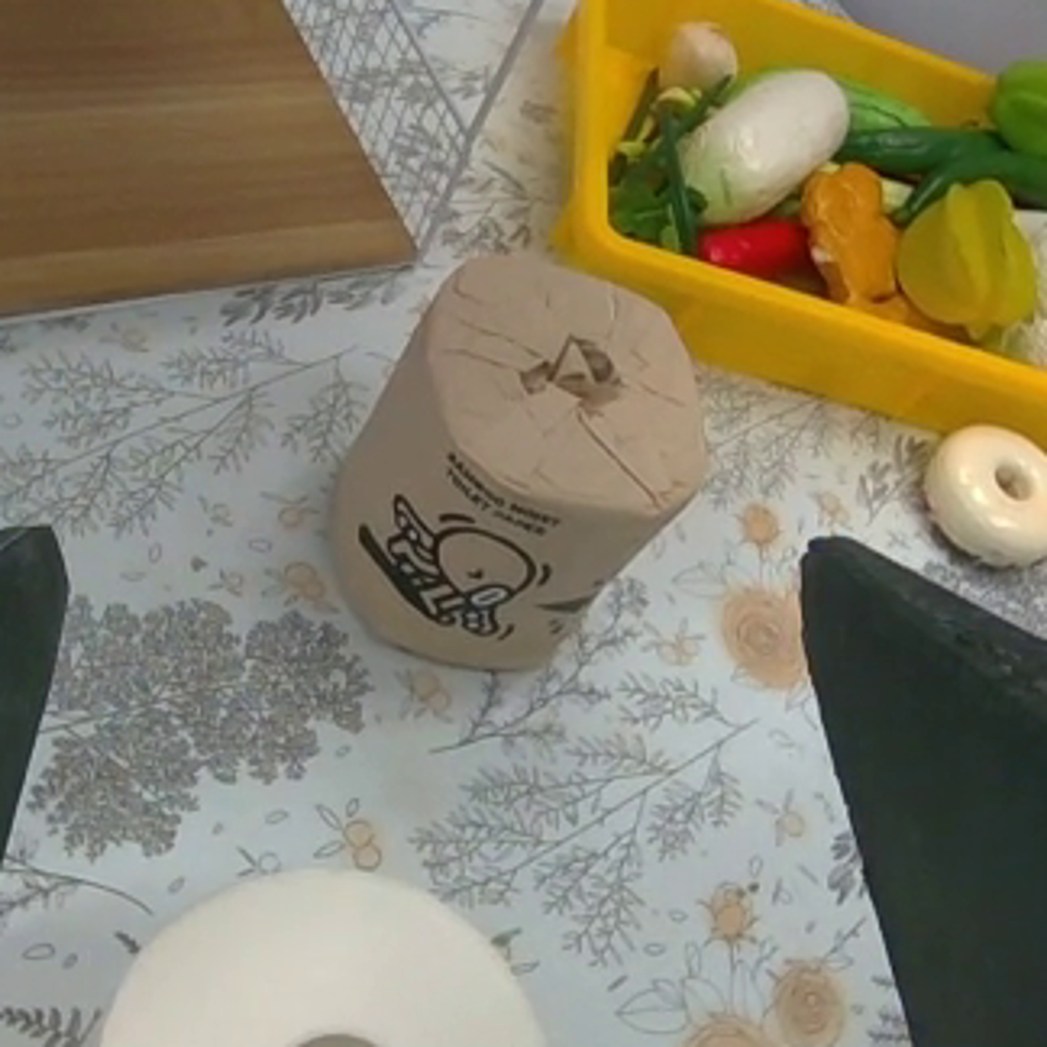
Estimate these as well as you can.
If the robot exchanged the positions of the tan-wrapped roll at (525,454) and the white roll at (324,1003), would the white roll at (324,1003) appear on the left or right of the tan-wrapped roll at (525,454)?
right
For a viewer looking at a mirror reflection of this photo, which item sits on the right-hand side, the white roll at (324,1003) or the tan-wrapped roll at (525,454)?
the white roll
